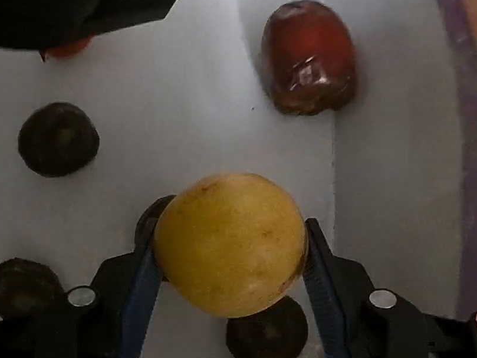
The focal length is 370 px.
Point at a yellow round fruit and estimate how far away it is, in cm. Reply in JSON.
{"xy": [230, 239], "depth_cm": 9.1}
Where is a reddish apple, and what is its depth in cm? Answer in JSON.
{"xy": [309, 58], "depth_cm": 17.6}
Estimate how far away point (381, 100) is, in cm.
17.2
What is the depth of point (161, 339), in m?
0.171
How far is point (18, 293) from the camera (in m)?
0.142
